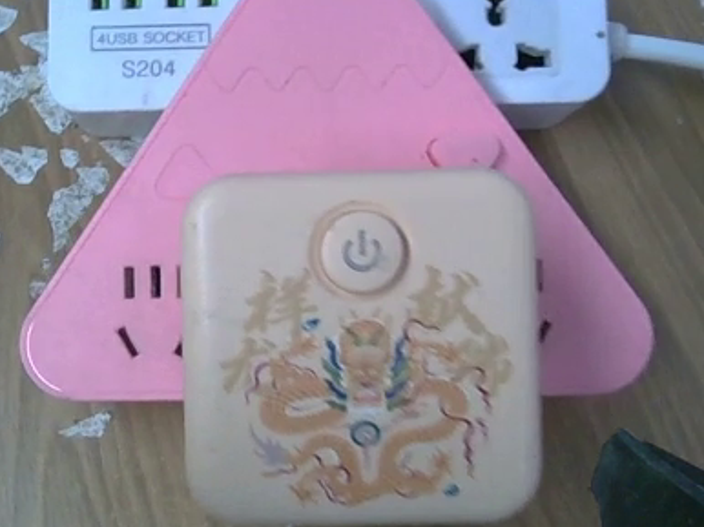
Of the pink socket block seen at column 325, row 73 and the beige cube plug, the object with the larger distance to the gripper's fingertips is the pink socket block.
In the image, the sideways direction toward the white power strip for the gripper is right.
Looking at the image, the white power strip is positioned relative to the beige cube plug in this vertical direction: up.
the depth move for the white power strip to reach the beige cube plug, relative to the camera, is closer
